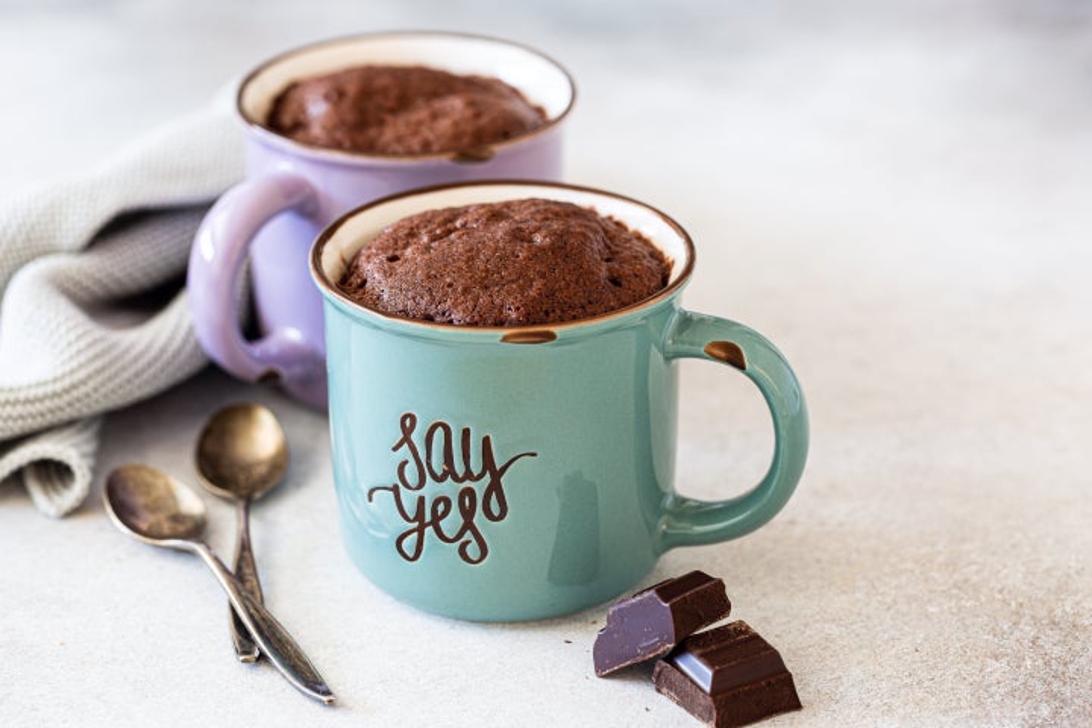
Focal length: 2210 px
Between the lavender mug near [335, 190] and the chocolate chunk near [658, 621], the one lying at greater depth is the lavender mug.
The z-distance from the camera to the metal spoon near [243, 480] is 57.6 cm.
The Euclidean distance from the chocolate chunk near [658, 621] to the chocolate mug cake near [505, 266] measures 8.8 cm.
In camera coordinates, the teal mug near [530, 433] has a depth of 49.6 cm.
The z-distance from the camera to the chocolate mug cake near [505, 266] is 50.3 cm.
As far as I can tell, the spot at [279, 522] is 56.4 cm from the camera.
The spot at [100, 213] appears at a camera distance of 64.6 cm.
Between the teal mug near [530, 433] and the lavender mug near [335, 190], the distance is 11.5 cm.
